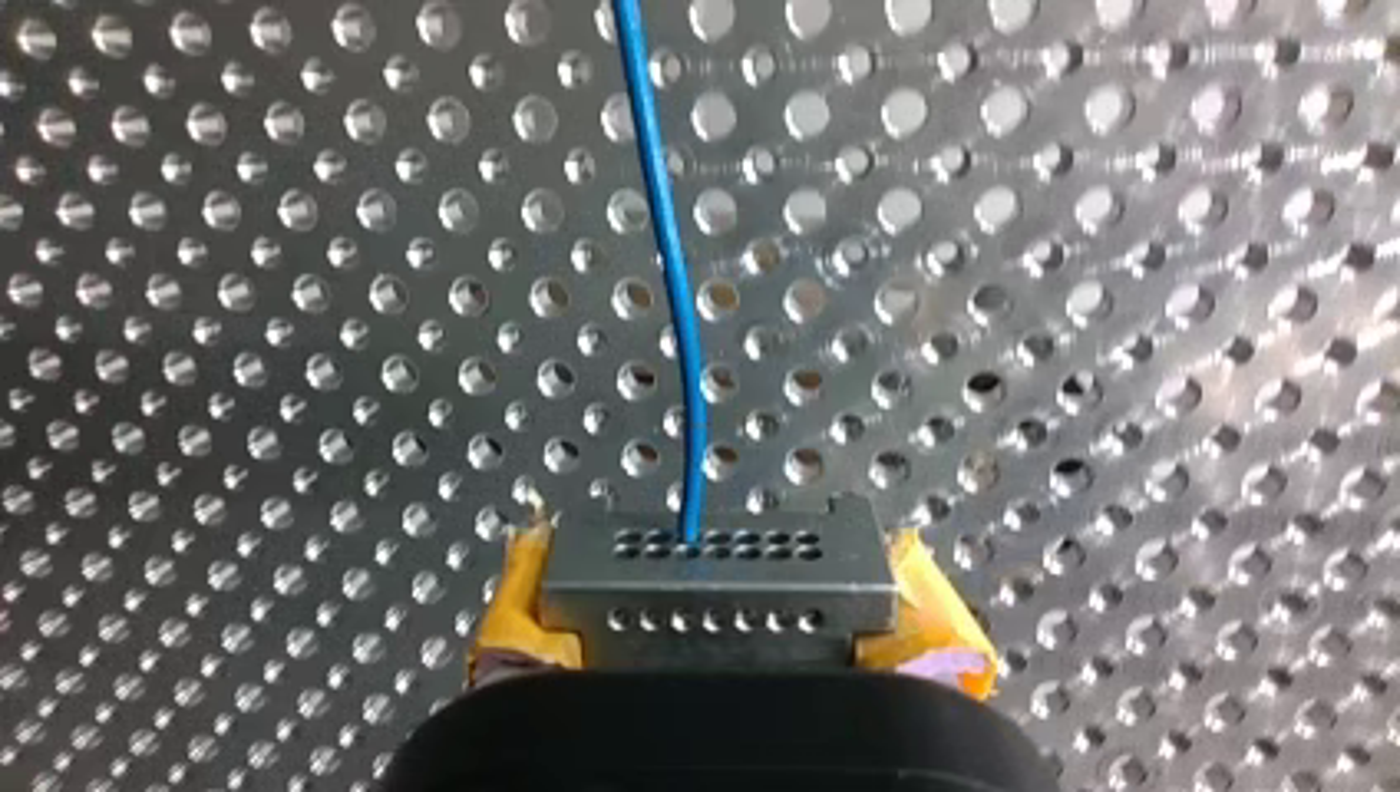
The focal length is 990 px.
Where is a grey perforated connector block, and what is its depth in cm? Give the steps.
Location: (761, 598)
Endpoints: (542, 591), (891, 579)
Size in the image = √((891 − 542)² + (591 − 579)²) = 349 px
Physical size ≈ 4.0 cm
Distance from the camera = focal length × physical size ÷ size in the image = 990 × 4.0 ÷ 349 = 11.3 cm
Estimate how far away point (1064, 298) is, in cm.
21.4
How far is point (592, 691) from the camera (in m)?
0.083
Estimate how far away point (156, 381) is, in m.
0.259
